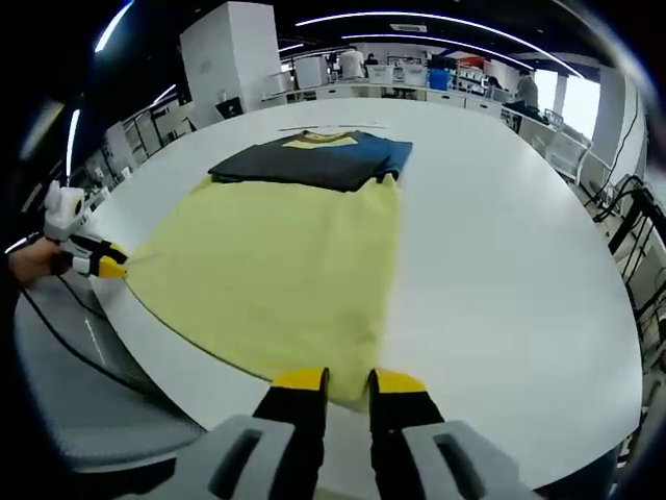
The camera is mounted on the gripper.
**Question:** Find the distance between the spot at (222, 128) and the spot at (284, 129). Give it in cm. A rough figure will do.
**Answer:** ~58 cm

**Question:** Find the distance between the spot at (301, 159) and the spot at (411, 380). Give it in cm. A rough figure will do.
**Answer:** ~33 cm

**Question:** Find the distance between the spot at (493, 304) and the spot at (341, 120). Give it in cm. A rough figure will do.
**Answer:** ~57 cm

**Question:** Find the distance between the spot at (222, 128) and the camera. Give it in cm. A rough figure will do.
**Answer:** ~78 cm

